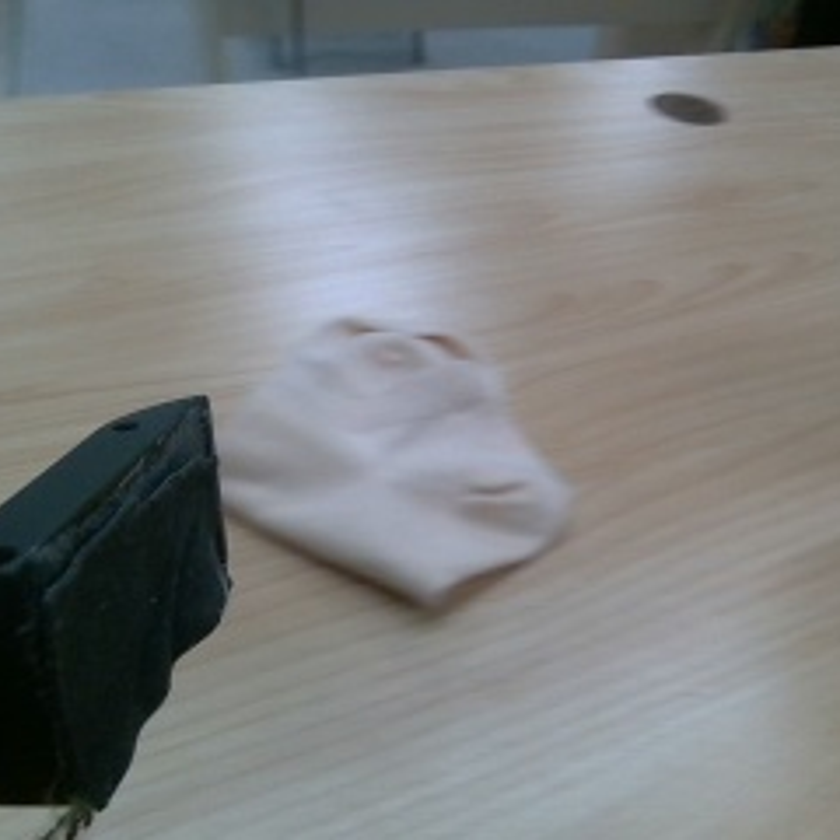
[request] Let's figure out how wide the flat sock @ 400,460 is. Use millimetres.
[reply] 108 millimetres
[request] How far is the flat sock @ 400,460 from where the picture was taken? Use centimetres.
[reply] 22.9 centimetres
